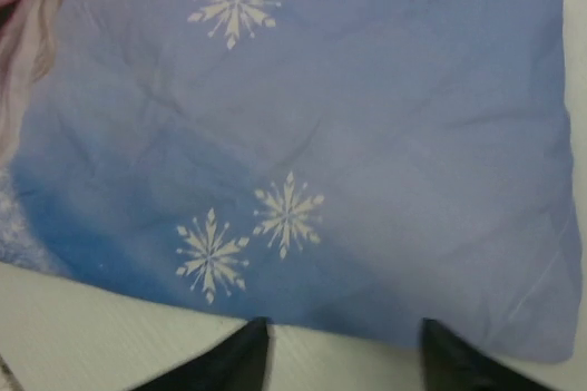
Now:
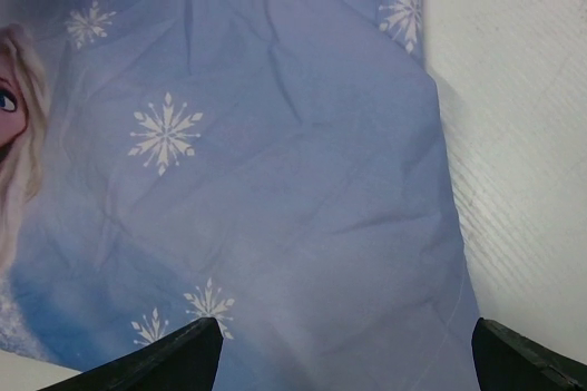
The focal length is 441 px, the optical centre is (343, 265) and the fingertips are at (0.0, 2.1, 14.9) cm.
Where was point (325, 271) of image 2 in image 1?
[436, 168]
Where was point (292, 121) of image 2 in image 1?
out of view
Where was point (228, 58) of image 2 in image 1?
out of view
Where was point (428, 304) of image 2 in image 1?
[547, 213]
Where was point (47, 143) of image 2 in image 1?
[64, 6]
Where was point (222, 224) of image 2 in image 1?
[312, 108]
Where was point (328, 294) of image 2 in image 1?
[437, 195]
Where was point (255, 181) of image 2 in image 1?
[355, 60]
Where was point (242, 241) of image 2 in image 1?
[337, 128]
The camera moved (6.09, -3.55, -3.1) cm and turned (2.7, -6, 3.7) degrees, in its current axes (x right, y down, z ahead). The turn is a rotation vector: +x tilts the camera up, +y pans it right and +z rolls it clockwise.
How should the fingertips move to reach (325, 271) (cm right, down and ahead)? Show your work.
In image 1: (436, 168)
Lens distortion: small
With the camera's turn undone = (436, 168) rotated by (-2.7, 6, -3.7) degrees = (478, 180)
Shift in x = 478 - 325 = 153 px
Pixels from centre = 478 - 343 = 135 px
Depth = (focal length * move right - pixels from centre * move ahead) / shift = (441 * 6.09 - 135 * (-3.1)) / 153 = (2685.69 - (-418.5)) / 153 = 3104.19 / 153 = 20.3 cm
Right of the camera = (x - centre x) * depth / focal length = (325 - 343) * 20.3 / 441 = -0.8 cm
Down from the camera = (y - centre y) * depth / focal length = (271 - 265) * 20.3 / 441 = 0.3 cm
Offset = (right, down, depth) - fingertips = (-0.8, 0.3, 20.3) - (0.0, 2.1, 14.9) = (-0.8, -1.8, 5.4) cm
Between the fingers? no
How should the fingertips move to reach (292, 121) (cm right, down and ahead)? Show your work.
In image 1: out of view, so can't triangulate
Depth by eye: about 20.6 cm
Right of the camera = (x - centre x) * depth / focal length = (292 - 343) * 20.6 / 441 = -2.4 cm
Down from the camera = (y - centre y) * depth / focal length = (121 - 265) * 20.6 / 441 = -6.7 cm
Offset = (right, down, depth) - fingertips = (-2.4, -6.7, 20.6) - (0.0, 2.1, 14.9) = (-2.4, -8.8, 5.7) cm
Between the fingers? no
